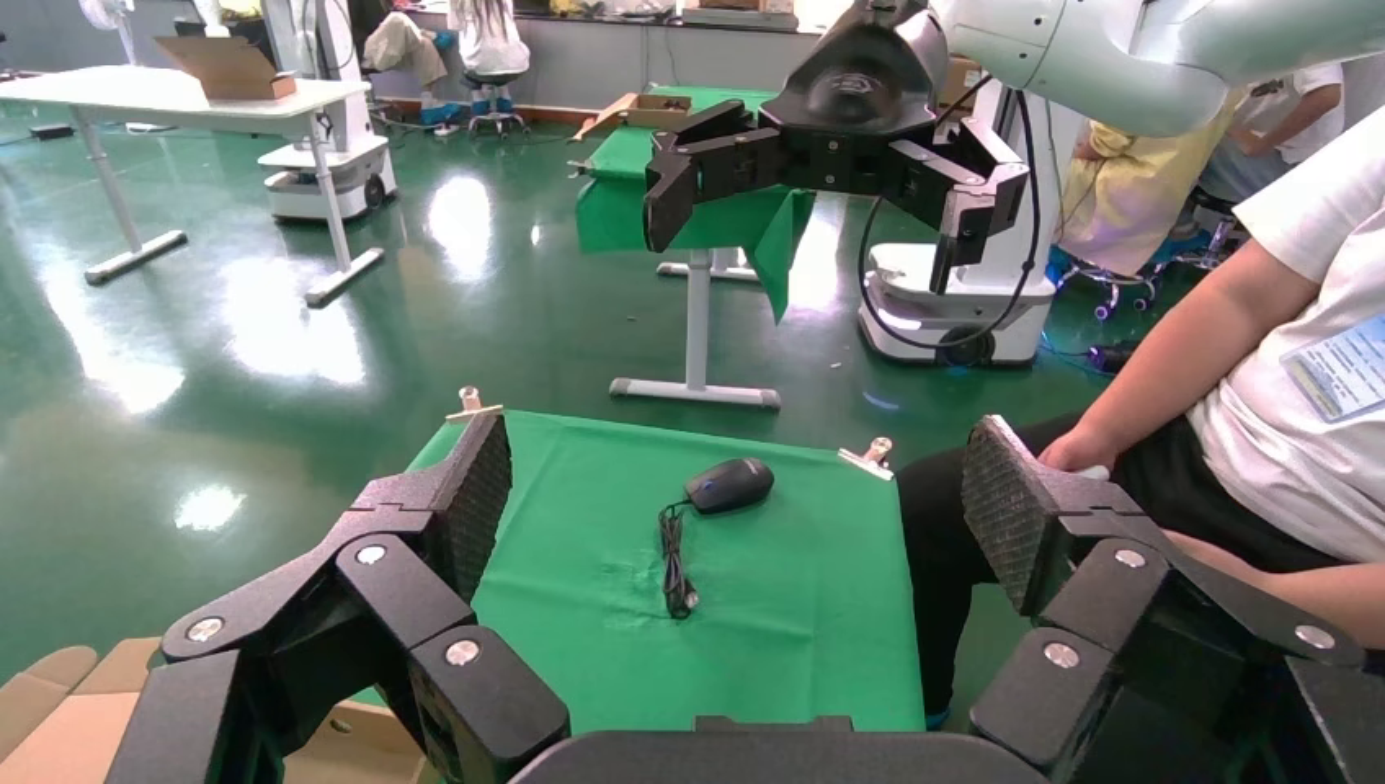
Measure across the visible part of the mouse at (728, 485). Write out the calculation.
Physical size: about 10.3 cm
Endpoints: (690, 500), (770, 471)
Size in the image = sqrt((770 - 690)^2 + (500 - 471)^2) = 85 px
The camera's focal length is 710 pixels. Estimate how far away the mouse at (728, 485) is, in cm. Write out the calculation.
Depth = focal length * physical size / size in the image = 710 * 10.3 / 85 = 86.0 cm
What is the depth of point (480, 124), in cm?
520.0
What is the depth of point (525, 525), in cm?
80.7
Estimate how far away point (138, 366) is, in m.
2.403
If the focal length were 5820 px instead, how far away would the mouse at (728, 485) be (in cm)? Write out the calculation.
Depth = focal length * physical size / size in the image = 5820 * 10.3 / 85 = 705.2 cm
